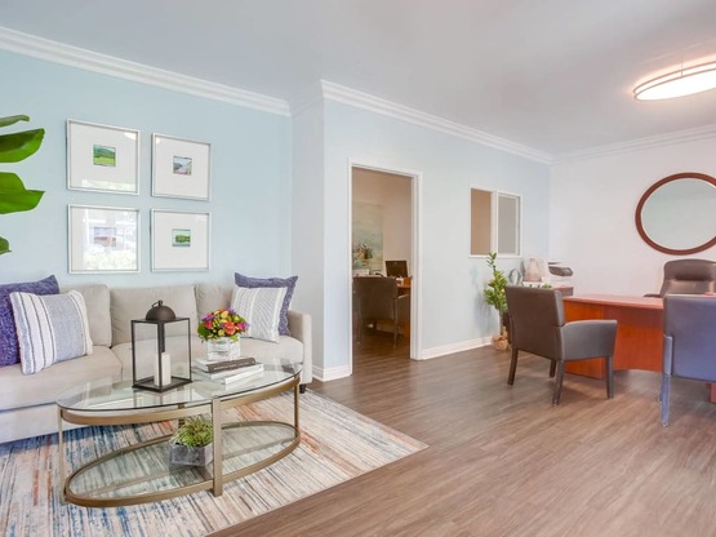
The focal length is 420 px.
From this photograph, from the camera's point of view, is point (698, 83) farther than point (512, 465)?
Yes

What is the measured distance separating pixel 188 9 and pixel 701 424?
451 cm

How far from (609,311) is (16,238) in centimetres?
501

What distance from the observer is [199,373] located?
246cm

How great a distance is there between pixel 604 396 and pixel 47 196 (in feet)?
15.6

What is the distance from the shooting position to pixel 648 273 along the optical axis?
5.63 metres

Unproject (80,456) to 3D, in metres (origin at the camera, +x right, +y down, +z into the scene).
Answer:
(-1.60, 1.08, 2.43)

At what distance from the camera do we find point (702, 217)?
5.22 m

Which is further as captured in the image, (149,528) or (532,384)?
(532,384)

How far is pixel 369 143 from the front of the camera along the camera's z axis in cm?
423

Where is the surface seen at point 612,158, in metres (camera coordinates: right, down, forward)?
(3.63, -1.57, 5.96)

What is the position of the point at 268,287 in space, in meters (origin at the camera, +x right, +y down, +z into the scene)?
(-0.79, 0.17, 3.72)

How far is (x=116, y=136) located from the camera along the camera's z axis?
349cm

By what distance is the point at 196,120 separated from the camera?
3.90 meters

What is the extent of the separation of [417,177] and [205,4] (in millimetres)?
2622

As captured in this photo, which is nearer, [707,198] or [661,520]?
[661,520]

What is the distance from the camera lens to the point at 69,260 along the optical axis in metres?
3.32

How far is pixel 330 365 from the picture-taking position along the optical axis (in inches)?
158

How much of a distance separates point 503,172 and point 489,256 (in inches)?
47.7

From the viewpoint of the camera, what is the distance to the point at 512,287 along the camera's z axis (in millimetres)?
3622

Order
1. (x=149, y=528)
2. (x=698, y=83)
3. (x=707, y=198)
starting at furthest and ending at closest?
(x=707, y=198) > (x=698, y=83) > (x=149, y=528)

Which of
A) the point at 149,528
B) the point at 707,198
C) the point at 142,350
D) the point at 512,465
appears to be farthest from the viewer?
the point at 707,198

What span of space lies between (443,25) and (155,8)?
1920 millimetres
